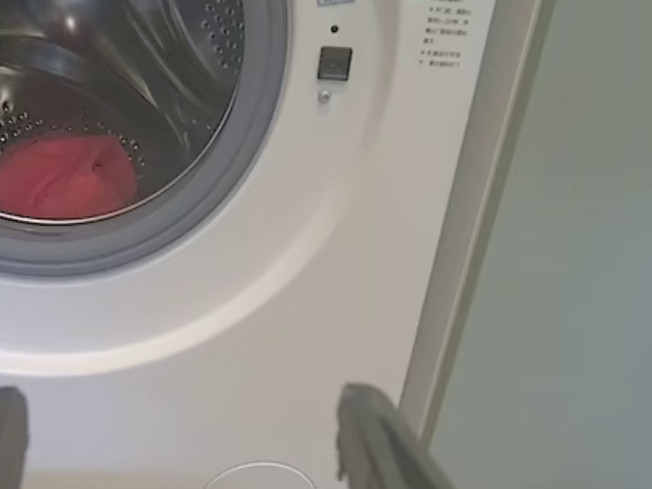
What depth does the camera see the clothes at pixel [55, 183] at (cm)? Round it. 56 cm.
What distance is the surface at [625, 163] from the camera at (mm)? 635 mm.
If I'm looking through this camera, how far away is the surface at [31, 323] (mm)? 602 mm.
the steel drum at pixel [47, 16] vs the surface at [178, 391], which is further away The surface at [178, 391].
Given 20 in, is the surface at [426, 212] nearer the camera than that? No.
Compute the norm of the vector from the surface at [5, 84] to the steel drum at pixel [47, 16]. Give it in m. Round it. 0.06 m.
